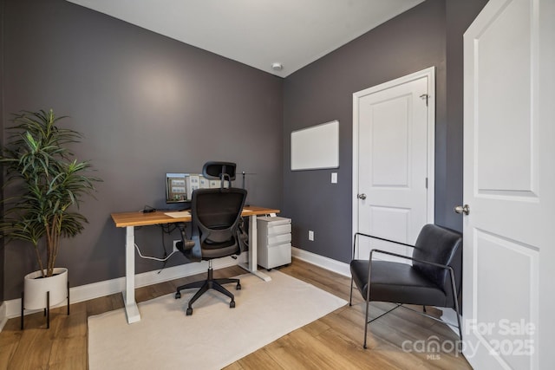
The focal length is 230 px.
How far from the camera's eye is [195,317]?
1873 mm

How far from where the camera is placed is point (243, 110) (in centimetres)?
324

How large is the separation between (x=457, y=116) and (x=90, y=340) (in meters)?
3.06

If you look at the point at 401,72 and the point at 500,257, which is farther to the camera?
the point at 401,72

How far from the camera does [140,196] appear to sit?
2.46 metres

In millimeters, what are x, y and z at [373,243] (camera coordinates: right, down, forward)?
(1043, 642, 2520)

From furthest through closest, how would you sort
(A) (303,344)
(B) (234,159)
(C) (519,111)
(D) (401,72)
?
(B) (234,159) → (D) (401,72) → (A) (303,344) → (C) (519,111)

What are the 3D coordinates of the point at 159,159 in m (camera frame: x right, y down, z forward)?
(-1.31, -0.28, 2.58)

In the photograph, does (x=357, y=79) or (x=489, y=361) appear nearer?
(x=489, y=361)

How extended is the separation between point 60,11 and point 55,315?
2.63 meters

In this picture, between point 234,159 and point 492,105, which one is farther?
point 234,159

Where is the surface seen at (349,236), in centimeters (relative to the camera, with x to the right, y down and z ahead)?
(85, 61, 275)

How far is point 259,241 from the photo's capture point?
2969mm

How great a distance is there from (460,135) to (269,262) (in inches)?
89.0

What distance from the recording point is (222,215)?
2.07m

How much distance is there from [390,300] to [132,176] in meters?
2.57

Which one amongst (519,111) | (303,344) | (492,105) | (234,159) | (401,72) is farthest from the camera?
(234,159)

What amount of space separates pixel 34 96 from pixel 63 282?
5.19 ft

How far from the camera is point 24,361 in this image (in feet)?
4.59

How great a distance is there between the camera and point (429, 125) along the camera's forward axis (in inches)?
80.7

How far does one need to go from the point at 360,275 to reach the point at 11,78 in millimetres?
3164

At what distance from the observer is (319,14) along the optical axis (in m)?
2.27

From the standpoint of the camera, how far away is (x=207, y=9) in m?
2.20
